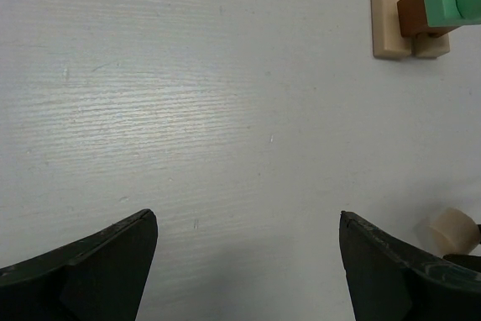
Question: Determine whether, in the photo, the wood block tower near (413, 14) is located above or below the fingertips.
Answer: above

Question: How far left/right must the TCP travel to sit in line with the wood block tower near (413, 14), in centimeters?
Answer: 12.7 right

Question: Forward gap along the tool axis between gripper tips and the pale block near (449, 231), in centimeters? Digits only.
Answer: 5.7

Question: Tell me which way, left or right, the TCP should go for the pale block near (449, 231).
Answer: right

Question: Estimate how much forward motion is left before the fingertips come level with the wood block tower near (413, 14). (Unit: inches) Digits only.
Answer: 7.3

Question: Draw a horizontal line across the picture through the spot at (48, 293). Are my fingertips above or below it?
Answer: above

